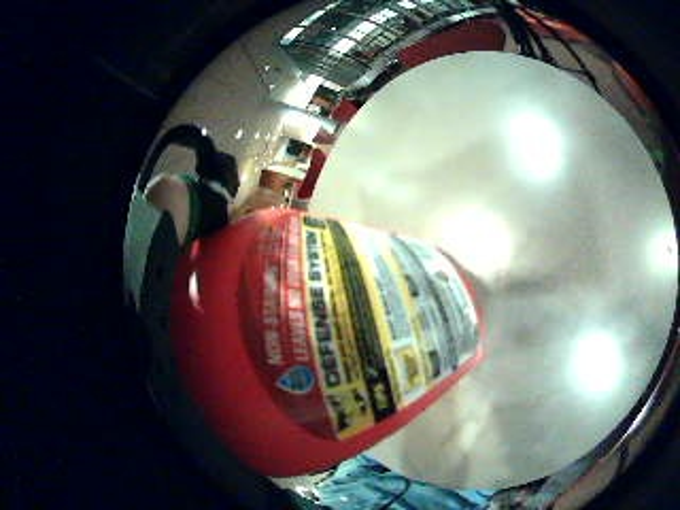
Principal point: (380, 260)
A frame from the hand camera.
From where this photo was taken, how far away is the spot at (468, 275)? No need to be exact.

115mm.

